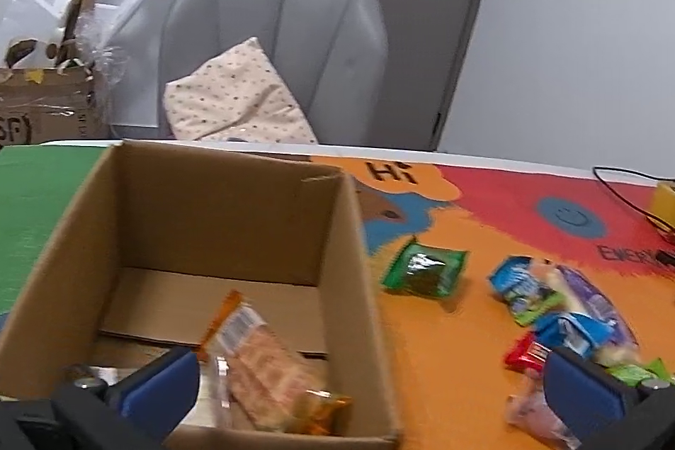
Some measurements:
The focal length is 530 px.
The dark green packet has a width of 5.2 cm.
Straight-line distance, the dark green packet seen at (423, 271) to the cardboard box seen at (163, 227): 19.3 cm.
